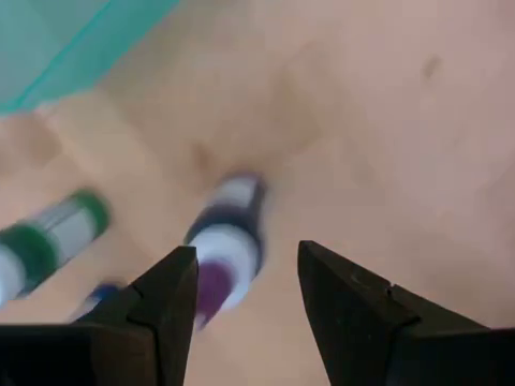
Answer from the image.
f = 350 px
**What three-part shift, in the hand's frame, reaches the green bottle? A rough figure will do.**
It needs 10 cm to the left, 3 cm down and 4 cm forward.

